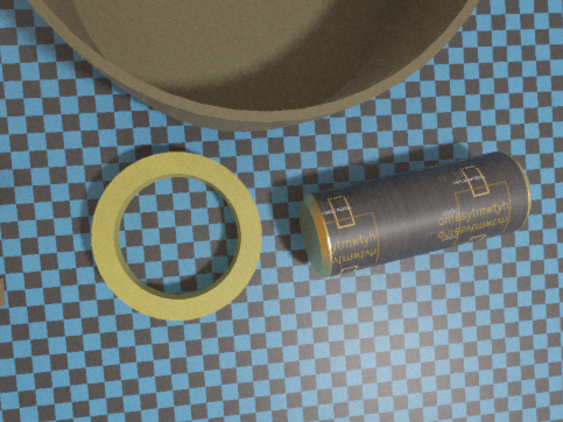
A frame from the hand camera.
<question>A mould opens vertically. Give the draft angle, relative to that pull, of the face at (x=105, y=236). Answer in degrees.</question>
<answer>90</answer>
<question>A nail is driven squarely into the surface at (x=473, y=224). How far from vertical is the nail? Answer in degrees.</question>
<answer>30</answer>
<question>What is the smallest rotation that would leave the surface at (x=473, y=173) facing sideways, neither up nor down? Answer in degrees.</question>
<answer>50</answer>
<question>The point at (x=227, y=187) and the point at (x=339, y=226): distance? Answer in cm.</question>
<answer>7.2</answer>
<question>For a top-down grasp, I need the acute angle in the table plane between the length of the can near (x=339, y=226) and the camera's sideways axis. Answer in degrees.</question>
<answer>13</answer>
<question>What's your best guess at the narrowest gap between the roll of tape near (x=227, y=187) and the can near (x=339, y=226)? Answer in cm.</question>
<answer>2.7</answer>
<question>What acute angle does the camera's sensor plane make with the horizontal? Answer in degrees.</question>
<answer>10</answer>
